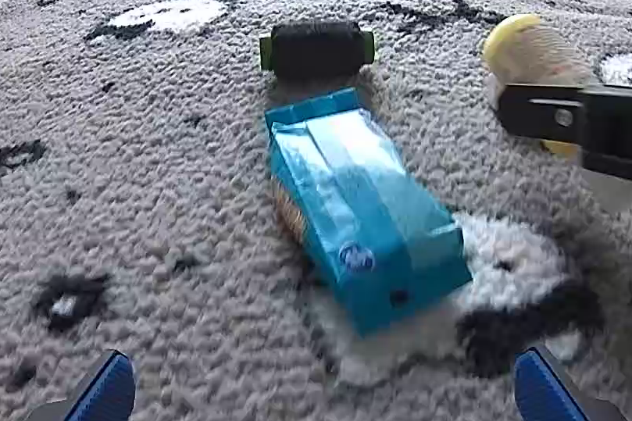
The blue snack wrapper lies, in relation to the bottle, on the left side of it in the image.
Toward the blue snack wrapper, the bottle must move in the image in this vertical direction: down.
